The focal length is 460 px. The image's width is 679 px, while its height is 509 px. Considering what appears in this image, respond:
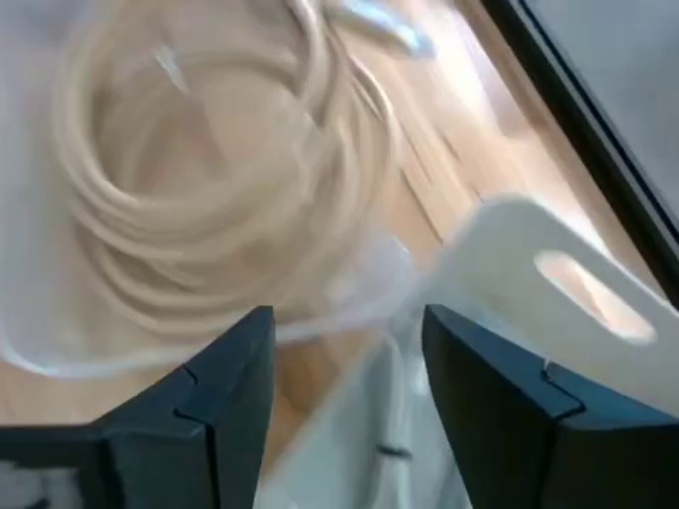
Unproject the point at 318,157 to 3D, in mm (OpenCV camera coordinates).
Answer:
(-8, -37, 178)

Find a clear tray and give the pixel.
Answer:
(37, 340)

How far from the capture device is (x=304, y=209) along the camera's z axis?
181 millimetres

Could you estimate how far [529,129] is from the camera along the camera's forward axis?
31.8cm

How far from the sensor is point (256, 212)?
178 mm

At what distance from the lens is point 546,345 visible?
0.247 metres

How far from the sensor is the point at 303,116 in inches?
6.91

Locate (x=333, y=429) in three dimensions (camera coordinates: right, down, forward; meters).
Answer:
(-0.003, 0.082, 0.217)

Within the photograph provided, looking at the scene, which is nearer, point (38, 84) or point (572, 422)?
point (572, 422)

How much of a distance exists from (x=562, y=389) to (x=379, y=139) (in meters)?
0.142

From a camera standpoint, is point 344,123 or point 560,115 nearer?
point 344,123

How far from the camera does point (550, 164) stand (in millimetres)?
312

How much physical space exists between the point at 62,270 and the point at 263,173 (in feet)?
0.386

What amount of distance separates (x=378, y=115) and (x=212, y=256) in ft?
0.302

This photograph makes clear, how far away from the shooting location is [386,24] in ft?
0.582

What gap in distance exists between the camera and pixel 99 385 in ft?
0.658

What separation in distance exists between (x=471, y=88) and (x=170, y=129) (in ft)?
0.659

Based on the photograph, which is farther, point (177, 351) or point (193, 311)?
point (177, 351)
